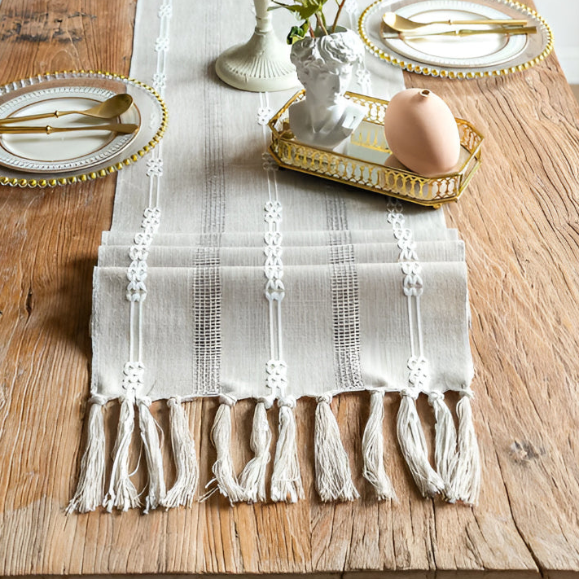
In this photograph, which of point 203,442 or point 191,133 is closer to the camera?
point 203,442

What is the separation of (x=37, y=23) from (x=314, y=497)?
90cm

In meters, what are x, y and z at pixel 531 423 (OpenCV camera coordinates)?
(0.21, 0.12, 0.76)

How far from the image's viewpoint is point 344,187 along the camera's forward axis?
0.97 m

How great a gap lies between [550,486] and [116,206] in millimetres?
532

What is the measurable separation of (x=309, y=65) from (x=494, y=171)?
0.25 metres

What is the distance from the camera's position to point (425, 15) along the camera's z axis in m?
1.25

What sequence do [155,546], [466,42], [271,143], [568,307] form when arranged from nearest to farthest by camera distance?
[155,546]
[568,307]
[271,143]
[466,42]

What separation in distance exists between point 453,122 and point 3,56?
66 cm

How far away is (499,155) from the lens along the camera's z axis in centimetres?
103

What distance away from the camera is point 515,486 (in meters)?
0.71

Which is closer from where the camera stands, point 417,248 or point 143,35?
point 417,248

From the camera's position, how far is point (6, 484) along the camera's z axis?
71cm

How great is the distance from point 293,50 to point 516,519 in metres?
0.54

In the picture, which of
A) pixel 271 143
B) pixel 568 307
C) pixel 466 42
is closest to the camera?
pixel 568 307

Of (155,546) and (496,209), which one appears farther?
(496,209)

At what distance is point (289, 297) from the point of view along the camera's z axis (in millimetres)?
830

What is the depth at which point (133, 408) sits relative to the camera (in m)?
0.78

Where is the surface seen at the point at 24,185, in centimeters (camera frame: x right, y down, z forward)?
(-30, -12, 98)

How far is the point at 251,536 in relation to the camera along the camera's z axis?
0.68m

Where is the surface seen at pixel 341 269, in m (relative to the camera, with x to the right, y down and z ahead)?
(0.05, -0.02, 0.83)

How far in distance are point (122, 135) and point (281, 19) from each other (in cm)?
36

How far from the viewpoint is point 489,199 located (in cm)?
97
